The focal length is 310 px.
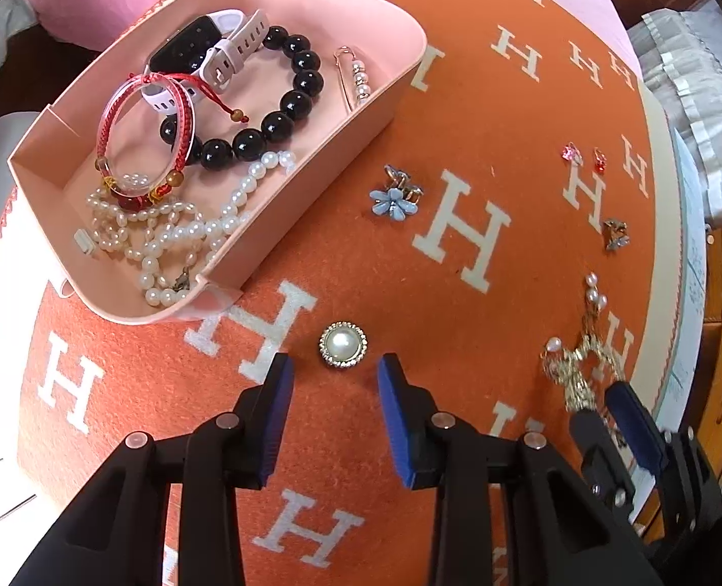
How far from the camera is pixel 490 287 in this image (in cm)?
14.8

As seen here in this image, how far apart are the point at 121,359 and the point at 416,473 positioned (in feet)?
0.46

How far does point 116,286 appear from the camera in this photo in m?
0.10

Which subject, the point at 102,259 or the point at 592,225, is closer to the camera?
the point at 102,259

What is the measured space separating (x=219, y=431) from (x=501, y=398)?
135 millimetres

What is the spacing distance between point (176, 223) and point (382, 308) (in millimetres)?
102

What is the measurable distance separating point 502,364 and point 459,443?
8.9cm

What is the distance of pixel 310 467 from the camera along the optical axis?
0.427 ft

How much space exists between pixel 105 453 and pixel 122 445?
0.340 ft

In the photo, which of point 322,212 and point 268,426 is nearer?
point 268,426

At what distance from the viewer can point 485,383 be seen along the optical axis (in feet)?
0.48

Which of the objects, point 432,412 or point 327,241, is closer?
point 432,412

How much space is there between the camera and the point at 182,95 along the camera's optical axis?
95mm

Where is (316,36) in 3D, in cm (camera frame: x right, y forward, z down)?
(-2.2, 13.4, -14.6)

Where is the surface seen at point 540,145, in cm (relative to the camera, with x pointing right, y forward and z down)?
(11.8, 16.2, -9.2)

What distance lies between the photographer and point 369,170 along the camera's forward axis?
142 mm

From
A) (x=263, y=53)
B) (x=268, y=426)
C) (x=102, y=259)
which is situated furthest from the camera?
(x=263, y=53)

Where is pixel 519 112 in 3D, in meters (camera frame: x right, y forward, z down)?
(0.106, 0.161, -0.115)

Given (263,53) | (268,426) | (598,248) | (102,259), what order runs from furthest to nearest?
(598,248) → (263,53) → (102,259) → (268,426)

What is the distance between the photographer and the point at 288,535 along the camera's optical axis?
0.13 meters

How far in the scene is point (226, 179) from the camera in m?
0.13

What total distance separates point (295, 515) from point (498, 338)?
13.6 cm

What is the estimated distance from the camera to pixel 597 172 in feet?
0.56
